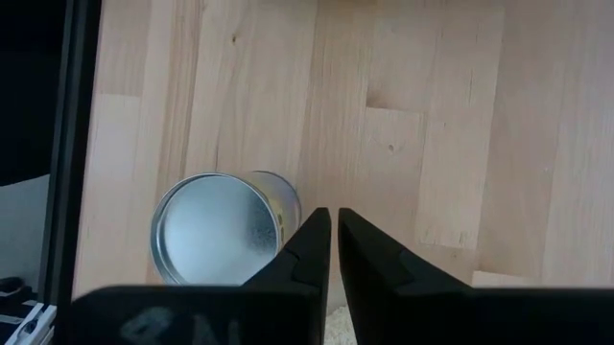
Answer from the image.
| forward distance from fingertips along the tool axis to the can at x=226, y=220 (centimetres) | 4.1 |
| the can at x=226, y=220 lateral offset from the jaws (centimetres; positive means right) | -5.1 |
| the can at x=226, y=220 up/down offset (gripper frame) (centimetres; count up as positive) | -2.2 |
